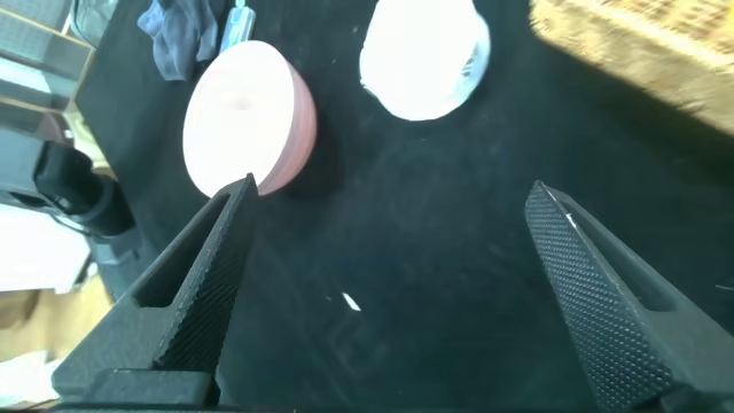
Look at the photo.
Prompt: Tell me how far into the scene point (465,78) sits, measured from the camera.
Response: 11.6 in.

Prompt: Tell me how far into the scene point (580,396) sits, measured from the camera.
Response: 9.3 in.

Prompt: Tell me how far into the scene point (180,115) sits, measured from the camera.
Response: 20.1 in.

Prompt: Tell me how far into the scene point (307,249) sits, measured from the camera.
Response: 14.6 in.

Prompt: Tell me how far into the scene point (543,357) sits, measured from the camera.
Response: 9.8 in.

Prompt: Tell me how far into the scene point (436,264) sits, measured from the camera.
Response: 11.7 in.

